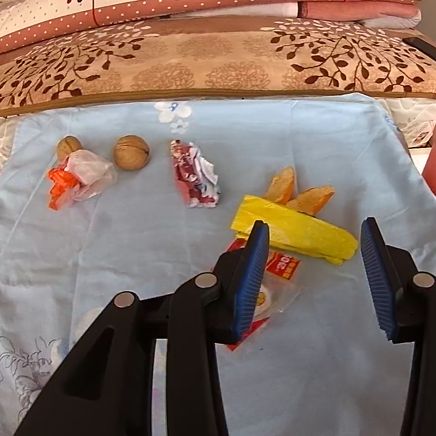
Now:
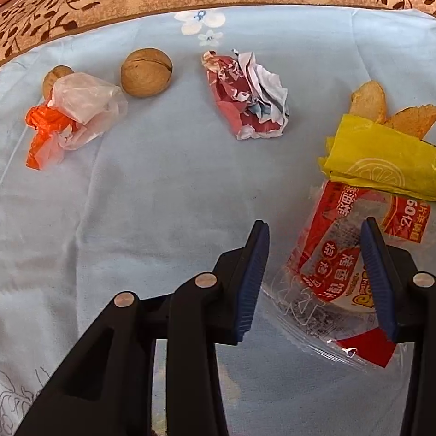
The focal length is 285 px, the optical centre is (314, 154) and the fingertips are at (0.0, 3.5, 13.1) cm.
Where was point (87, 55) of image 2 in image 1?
[89, 128]
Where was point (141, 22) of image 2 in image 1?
[130, 107]
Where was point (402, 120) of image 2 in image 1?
[307, 198]
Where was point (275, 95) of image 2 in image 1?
[211, 179]
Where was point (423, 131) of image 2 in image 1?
[317, 207]
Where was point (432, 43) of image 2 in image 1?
[360, 127]
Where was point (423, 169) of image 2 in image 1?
[301, 235]
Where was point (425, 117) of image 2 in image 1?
[320, 196]
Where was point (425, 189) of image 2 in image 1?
[307, 247]
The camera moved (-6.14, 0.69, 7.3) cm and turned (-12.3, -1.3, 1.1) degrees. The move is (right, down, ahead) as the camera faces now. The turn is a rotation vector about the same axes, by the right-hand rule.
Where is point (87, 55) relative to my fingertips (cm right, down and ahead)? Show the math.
Same point in image 1: (89, 128)
Lens distortion: too large to triangulate
Depth by eye ≈ 18.5 cm
Right of the camera ≈ -20.7 cm
Down from the camera ≈ -9.0 cm
From the fingertips = (right, down, depth) - fingertips = (-20.7, -9.0, 18.5) - (0.0, 3.5, 13.1) = (-20.7, -12.5, 5.4) cm
If I closed now, would that point be between the fingertips? no
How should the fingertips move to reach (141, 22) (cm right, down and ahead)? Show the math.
Same point in image 1: (130, 107)
Lens distortion: too large to triangulate
Depth by eye ≈ 20.9 cm
Right of the camera ≈ -16.2 cm
Down from the camera ≈ -12.4 cm
From the fingertips = (right, down, depth) - fingertips = (-16.2, -12.4, 20.9) - (0.0, 3.5, 13.1) = (-16.2, -15.9, 7.8) cm
If I closed now, would that point be between the fingertips? no
